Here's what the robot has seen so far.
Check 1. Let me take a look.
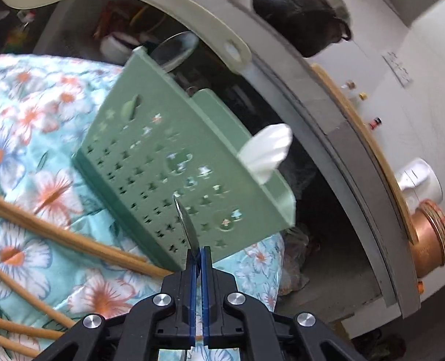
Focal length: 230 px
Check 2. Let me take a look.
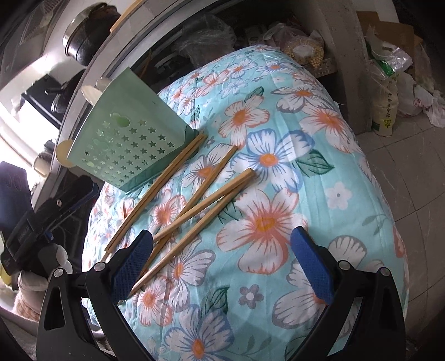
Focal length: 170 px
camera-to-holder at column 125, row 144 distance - 8 inches
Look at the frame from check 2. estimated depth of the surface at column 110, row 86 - 5 inches
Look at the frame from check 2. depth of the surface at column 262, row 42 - 18 inches
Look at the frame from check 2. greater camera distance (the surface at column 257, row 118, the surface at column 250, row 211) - the surface at column 257, row 118
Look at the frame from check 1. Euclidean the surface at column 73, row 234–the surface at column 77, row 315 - 3 inches
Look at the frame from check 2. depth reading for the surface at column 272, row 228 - 4 inches
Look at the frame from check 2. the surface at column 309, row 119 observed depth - 5 inches
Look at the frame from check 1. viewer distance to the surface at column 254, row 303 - 3 inches
